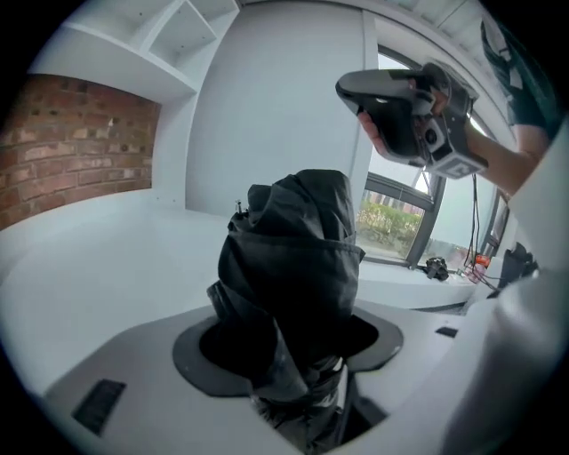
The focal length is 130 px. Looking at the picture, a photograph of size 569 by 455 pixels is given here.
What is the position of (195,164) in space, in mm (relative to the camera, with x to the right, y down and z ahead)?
(-590, -414, 722)

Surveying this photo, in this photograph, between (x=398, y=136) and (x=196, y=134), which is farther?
(x=196, y=134)

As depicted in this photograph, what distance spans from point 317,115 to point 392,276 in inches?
51.91

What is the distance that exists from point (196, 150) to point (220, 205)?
40.2 cm

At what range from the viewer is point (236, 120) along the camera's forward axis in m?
0.62

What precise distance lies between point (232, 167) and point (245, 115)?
313mm

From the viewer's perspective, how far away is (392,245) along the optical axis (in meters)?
1.13

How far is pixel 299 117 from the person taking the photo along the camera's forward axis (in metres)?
0.60

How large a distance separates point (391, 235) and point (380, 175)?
0.61 m

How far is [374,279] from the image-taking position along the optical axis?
35.61 inches

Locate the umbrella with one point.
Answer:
(293,258)

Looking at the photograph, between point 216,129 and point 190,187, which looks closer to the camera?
point 216,129

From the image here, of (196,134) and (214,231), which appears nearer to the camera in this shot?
(214,231)

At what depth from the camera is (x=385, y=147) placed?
0.376 ft

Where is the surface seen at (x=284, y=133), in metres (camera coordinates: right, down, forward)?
(-0.009, -0.512, 0.633)

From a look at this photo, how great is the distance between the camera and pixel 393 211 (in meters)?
1.02

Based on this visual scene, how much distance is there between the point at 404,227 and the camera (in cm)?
105.2

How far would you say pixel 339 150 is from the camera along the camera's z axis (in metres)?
0.64
